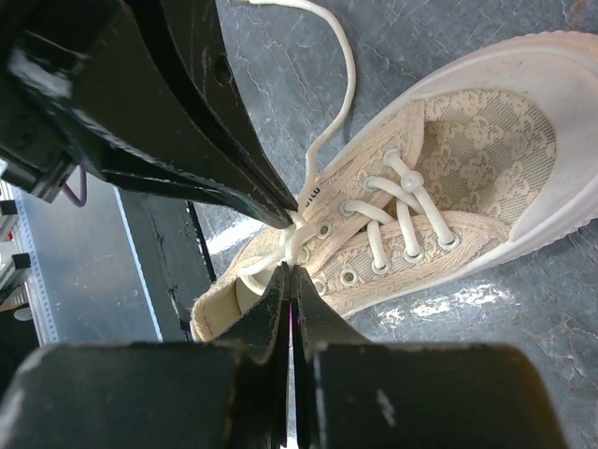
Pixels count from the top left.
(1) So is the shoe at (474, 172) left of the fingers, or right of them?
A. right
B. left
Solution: A. right
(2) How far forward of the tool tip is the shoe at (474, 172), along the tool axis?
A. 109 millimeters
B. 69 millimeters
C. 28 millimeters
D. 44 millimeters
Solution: D. 44 millimeters
